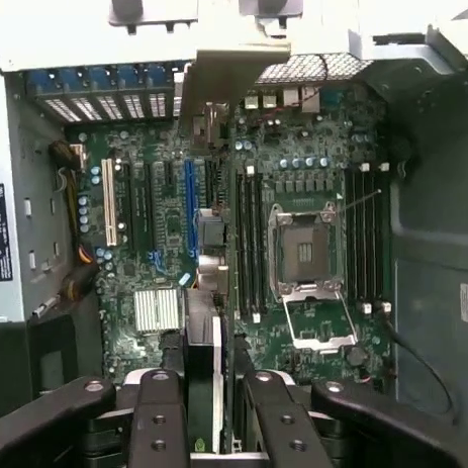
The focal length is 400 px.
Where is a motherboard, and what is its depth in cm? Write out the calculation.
Position in the image: (304, 217)
Endpoints: (85, 247), (386, 231)
Apparent size = √((386 - 85)² + (247 - 231)²) = 301 px
True size ≈ 31.2 cm
Depth = focal length × true size / apparent size = 400 × 31.2 / 301 = 41.5 cm
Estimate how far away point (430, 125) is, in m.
0.340
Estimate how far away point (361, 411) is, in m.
0.091
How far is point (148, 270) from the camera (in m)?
0.409
